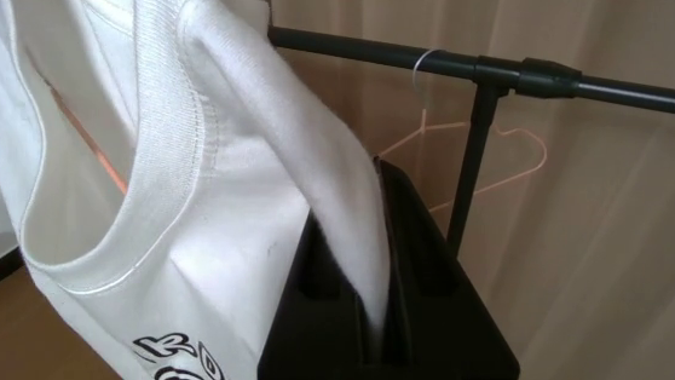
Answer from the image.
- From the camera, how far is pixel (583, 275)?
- 74.7 cm, roughly.
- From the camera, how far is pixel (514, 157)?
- 69.2 cm, roughly.
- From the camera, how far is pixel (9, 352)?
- 141.7 cm, roughly.
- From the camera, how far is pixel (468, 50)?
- 62.5 cm, roughly.
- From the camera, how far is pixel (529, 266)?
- 79.7 cm, roughly.
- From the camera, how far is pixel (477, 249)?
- 84.9 cm, roughly.
